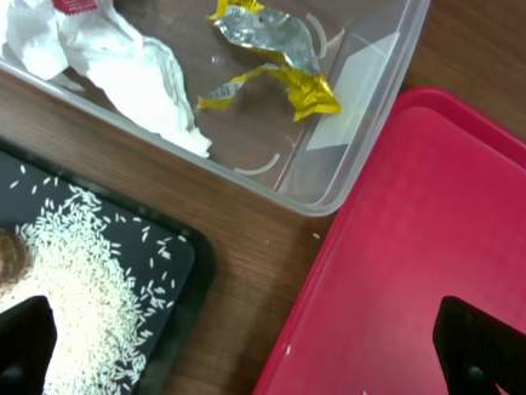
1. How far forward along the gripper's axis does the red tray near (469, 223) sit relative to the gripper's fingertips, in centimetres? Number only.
22.2
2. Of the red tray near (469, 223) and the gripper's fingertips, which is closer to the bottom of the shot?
the gripper's fingertips
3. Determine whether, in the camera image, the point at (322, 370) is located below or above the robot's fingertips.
below
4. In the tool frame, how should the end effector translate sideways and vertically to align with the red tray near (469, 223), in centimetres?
19.6 to the right, 11.5 down
